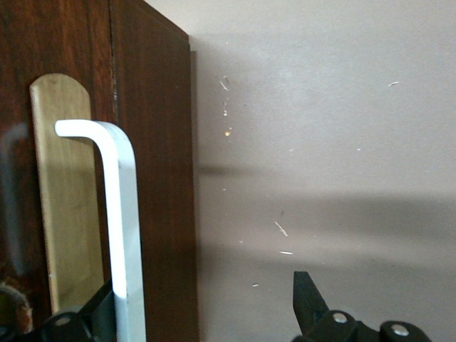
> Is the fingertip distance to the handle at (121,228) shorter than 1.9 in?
no
